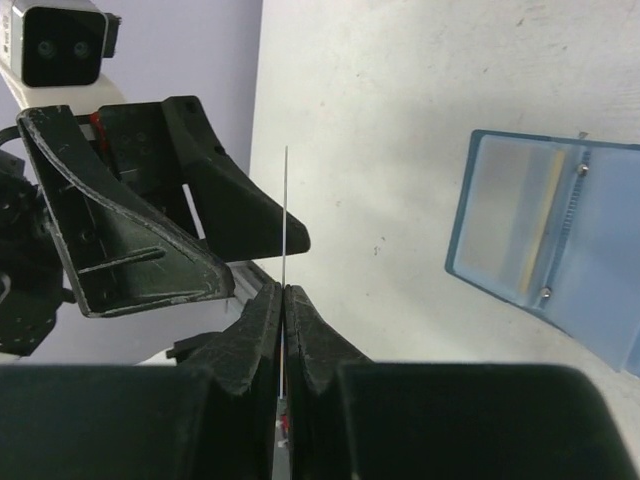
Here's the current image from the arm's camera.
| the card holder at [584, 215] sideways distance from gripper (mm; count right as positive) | 155 |
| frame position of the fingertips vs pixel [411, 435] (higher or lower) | higher |
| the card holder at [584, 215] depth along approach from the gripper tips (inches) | 3 |
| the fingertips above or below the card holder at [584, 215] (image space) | below |
